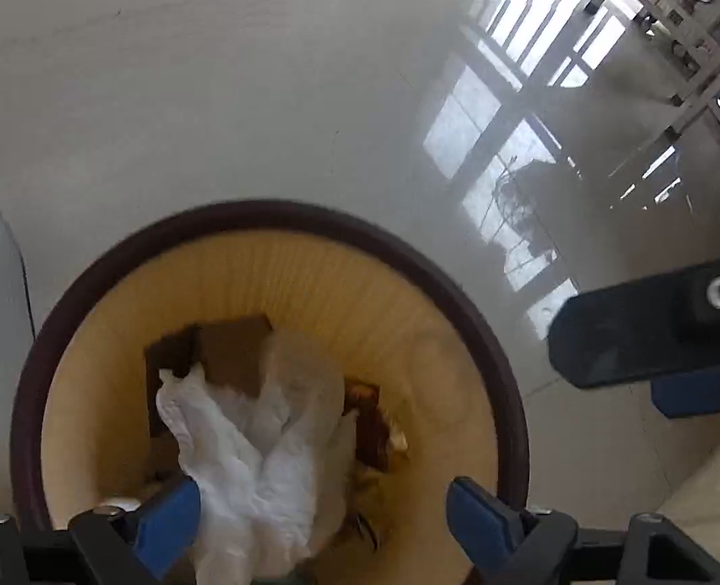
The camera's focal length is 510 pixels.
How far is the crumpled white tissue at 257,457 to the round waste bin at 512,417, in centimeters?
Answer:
Approx. 14.4 centimeters
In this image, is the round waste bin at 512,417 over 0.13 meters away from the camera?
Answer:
Yes
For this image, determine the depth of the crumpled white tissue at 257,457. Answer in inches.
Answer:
Approx. 10.5 inches
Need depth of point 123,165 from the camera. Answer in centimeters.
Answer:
Approx. 56.4 centimeters
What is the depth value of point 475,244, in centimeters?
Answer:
Approx. 65.7 centimeters
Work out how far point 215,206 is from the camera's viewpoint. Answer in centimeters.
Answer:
Approx. 26.5 centimeters
